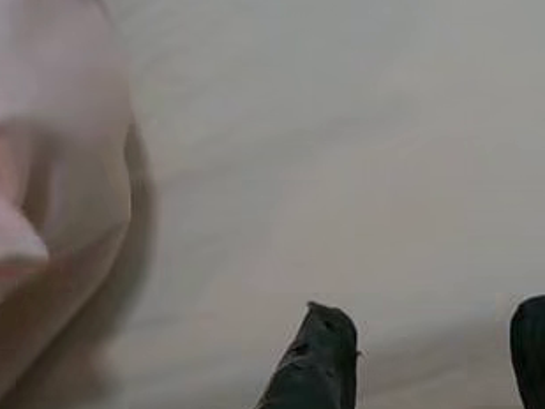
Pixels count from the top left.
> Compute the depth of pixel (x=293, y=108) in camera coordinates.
0.28 m or so.
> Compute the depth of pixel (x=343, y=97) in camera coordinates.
0.28 m or so.
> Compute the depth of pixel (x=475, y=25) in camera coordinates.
0.28 m or so.
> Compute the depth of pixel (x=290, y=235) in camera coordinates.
0.25 m or so.
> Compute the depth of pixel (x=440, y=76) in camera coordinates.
0.27 m or so.
